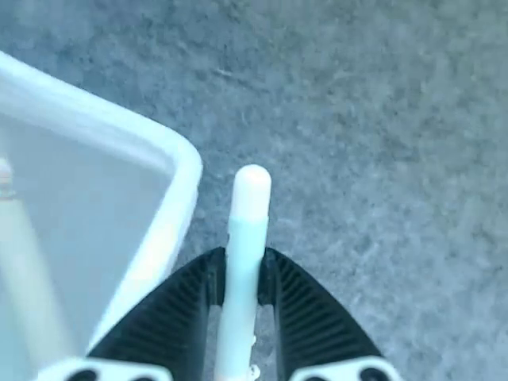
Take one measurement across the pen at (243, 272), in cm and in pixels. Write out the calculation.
True size ~ 1.1 cm
Opposite edges: (226, 271), (258, 274)
Size in the image = sqrt((258 - 226)**2 + (274 - 271)**2) = 32 px
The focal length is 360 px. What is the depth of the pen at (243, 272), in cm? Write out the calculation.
Distance from the camera = focal length * true size / size in the image = 360 * 1.1 / 32 = 12.4 cm
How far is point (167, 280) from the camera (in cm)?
10.8
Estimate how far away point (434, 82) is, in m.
0.165
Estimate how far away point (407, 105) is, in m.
0.166
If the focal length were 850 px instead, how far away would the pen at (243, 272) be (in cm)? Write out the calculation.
Distance from the camera = focal length * true size / size in the image = 850 * 1.1 / 32 = 29.2 cm
